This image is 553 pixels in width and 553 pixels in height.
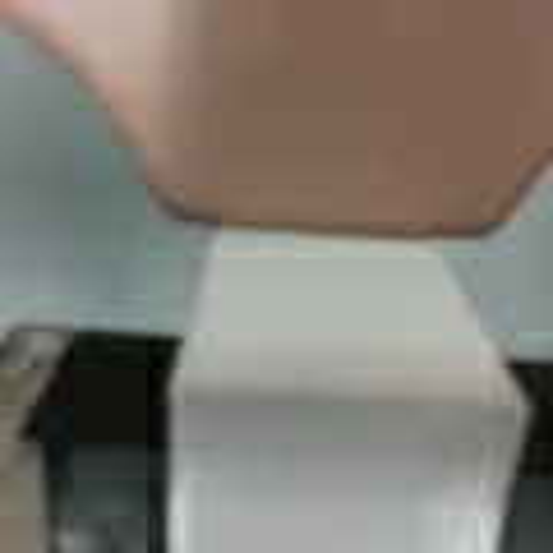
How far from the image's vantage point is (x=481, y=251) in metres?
0.185

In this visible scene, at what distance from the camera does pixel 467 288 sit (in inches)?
7.46

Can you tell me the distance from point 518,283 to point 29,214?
12.8 centimetres

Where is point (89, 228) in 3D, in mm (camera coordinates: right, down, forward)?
(-53, -18, 177)

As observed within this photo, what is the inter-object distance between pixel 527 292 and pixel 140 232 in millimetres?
105

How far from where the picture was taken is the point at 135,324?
0.619 ft

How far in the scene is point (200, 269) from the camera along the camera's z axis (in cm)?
18.3

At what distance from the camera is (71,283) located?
183 mm

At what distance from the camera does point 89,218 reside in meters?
0.176

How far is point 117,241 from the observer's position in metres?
0.179

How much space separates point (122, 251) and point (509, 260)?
0.333ft

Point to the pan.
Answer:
(324,103)

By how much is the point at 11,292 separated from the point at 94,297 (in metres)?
0.021

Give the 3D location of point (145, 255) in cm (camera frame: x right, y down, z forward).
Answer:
(-4.0, -1.1, 18.1)

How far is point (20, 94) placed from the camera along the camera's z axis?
16.3cm
